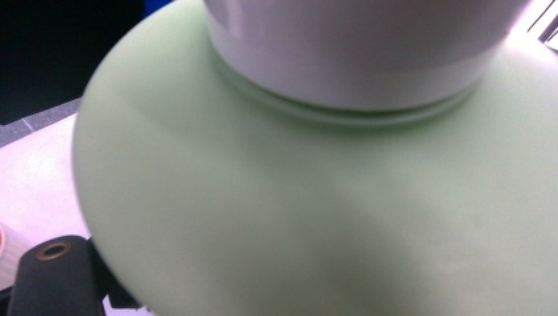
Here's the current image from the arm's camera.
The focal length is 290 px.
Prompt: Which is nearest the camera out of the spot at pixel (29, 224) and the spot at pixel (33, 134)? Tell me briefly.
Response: The spot at pixel (29, 224) is nearer.

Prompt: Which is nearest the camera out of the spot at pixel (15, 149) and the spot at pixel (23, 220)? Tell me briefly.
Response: The spot at pixel (23, 220) is nearer.

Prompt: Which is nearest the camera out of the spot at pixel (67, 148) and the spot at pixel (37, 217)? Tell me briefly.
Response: The spot at pixel (37, 217) is nearer.

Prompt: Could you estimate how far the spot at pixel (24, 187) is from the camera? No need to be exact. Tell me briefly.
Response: It's 12 inches away.

